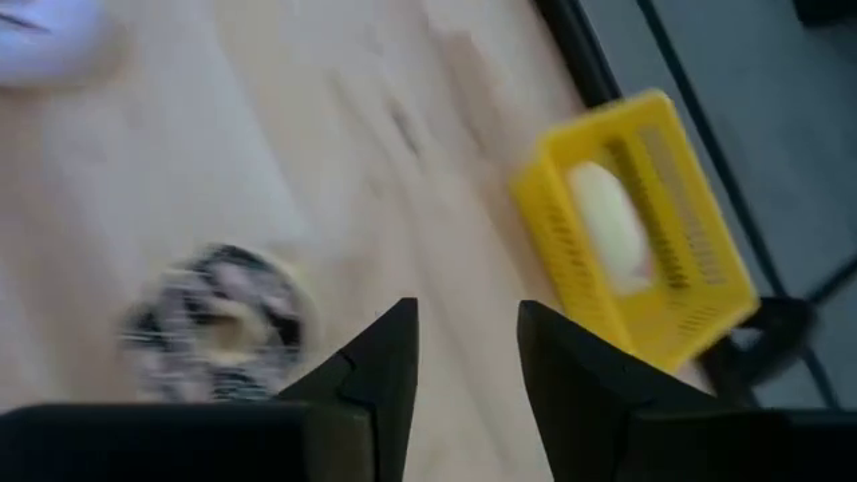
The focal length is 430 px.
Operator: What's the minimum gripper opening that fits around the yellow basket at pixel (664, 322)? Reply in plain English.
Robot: For the yellow basket at pixel (664, 322), the width is 11.4 cm.
